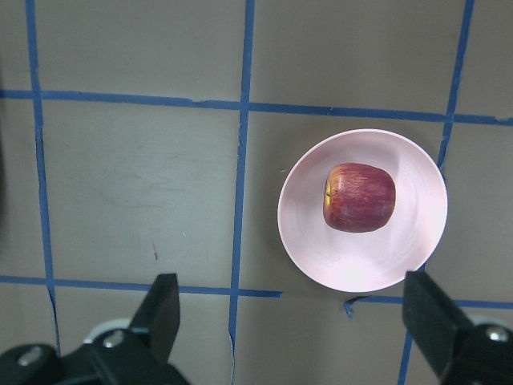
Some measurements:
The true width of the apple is 7.0 cm.
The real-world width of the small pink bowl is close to 19.5 cm.
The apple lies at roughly 37.4 cm from the camera.
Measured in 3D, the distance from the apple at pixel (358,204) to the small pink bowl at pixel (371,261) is 12.5 cm.
